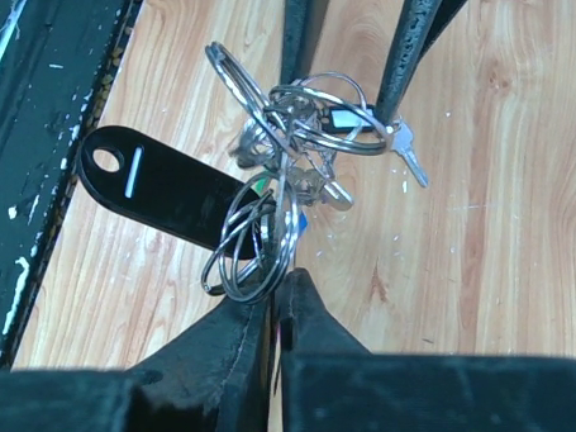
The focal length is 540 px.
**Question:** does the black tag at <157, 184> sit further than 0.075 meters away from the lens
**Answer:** Yep

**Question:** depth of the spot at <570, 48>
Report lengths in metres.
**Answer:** 0.437

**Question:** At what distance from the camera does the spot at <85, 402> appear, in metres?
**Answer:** 0.034

